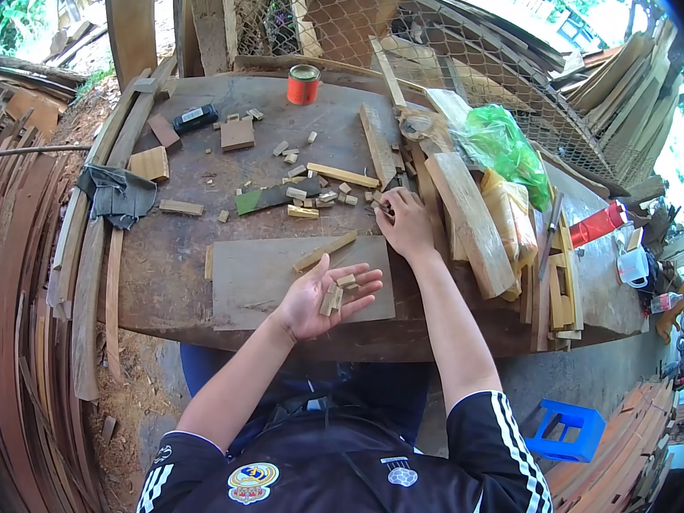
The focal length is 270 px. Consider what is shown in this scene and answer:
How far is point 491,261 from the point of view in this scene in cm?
45.9

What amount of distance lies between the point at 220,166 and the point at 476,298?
612 mm

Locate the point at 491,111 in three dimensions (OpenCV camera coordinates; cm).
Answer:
(42.0, -40.3, 60.1)

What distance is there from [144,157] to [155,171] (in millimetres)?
51

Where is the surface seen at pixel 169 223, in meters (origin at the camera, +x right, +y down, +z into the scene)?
(-0.335, -0.067, 0.455)

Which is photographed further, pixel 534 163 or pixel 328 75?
pixel 328 75

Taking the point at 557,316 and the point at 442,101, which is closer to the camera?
the point at 557,316

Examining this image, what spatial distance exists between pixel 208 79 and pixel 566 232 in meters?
1.132

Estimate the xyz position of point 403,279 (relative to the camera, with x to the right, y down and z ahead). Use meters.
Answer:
(0.112, 0.042, 0.492)

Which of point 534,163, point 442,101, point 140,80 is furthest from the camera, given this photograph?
point 442,101

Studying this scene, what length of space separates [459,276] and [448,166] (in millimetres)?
228

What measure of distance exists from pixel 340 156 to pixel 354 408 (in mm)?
520

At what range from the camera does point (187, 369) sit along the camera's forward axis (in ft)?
1.829

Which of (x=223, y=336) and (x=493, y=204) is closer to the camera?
(x=223, y=336)

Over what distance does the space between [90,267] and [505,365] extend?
174.6 centimetres

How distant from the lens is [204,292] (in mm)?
432

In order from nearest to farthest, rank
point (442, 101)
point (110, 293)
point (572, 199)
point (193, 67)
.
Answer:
1. point (110, 293)
2. point (442, 101)
3. point (572, 199)
4. point (193, 67)

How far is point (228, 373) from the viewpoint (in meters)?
0.327

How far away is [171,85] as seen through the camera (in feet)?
1.725

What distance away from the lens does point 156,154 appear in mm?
454

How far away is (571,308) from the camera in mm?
531

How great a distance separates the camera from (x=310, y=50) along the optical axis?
51.19 inches

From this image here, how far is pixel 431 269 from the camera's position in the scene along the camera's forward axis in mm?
445
